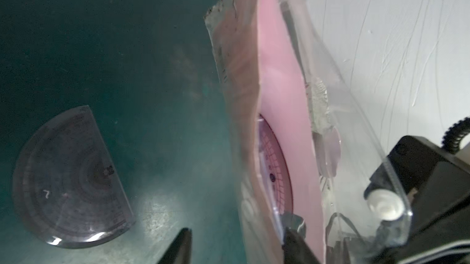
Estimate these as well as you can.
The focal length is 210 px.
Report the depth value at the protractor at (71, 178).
The estimated depth of the protractor at (71, 178) from the camera is 14.2 cm.
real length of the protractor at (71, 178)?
The overall length of the protractor at (71, 178) works out to 8.5 cm.
